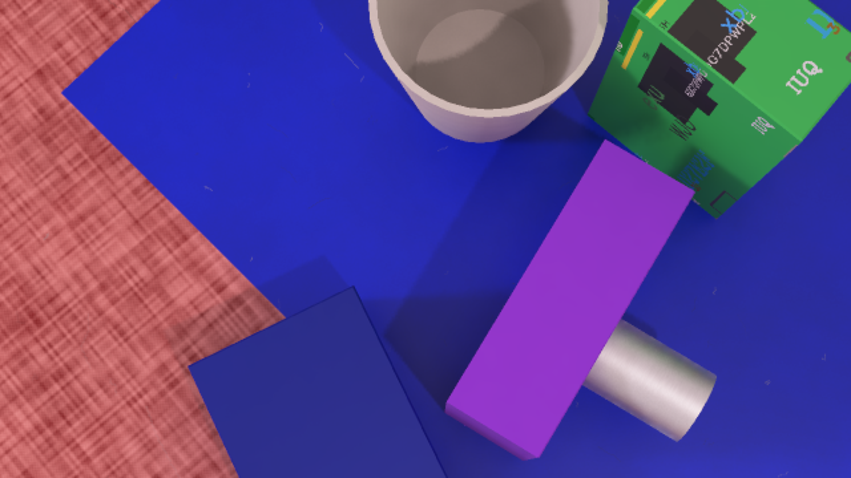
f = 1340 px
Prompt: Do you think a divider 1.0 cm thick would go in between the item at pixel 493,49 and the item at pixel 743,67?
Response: Nope

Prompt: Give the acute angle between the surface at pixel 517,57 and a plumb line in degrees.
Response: Approximately 90°

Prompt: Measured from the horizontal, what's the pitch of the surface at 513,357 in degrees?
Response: Approximately 0°

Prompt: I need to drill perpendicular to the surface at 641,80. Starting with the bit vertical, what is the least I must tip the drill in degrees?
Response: Approximately 90°

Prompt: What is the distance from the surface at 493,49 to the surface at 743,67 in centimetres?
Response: Approximately 15.9 cm

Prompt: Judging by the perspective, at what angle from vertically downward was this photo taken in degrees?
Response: Approximately 10°

